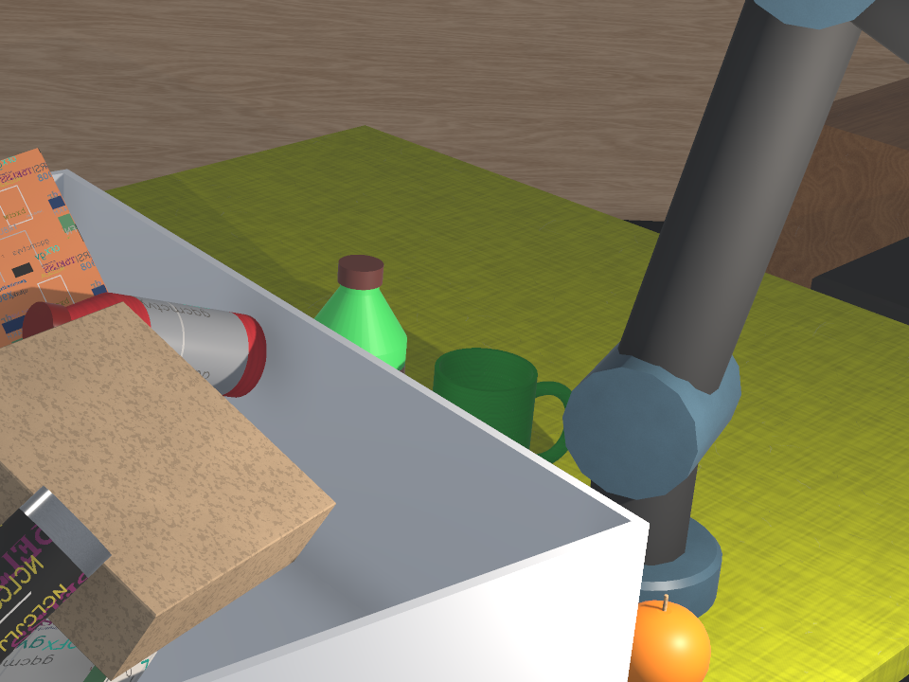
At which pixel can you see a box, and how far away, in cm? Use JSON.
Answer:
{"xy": [146, 481], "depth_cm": 98.9}

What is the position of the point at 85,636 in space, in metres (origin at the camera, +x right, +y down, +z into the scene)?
(-0.177, 0.141, 0.942)

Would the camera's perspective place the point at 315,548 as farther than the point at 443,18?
No

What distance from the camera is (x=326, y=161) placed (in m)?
2.00

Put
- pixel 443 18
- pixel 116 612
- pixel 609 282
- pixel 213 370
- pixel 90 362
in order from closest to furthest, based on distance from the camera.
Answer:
1. pixel 116 612
2. pixel 90 362
3. pixel 213 370
4. pixel 609 282
5. pixel 443 18

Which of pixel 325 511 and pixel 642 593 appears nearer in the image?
pixel 325 511

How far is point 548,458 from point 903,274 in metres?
0.78

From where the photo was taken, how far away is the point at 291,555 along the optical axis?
1.07 meters

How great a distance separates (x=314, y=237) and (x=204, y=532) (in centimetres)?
84.2

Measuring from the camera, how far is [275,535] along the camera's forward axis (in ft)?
3.32

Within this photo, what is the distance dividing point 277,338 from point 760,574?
0.36 metres

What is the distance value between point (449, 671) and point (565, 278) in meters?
0.85

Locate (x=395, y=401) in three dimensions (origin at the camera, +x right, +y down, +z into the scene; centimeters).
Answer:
(-3.5, 3.5, 114.9)

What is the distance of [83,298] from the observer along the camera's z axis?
1.19m

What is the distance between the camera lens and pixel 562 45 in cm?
402.6

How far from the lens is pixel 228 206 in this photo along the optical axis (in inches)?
73.09

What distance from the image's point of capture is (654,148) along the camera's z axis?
414.2 centimetres

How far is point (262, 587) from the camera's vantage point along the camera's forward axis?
1236 mm
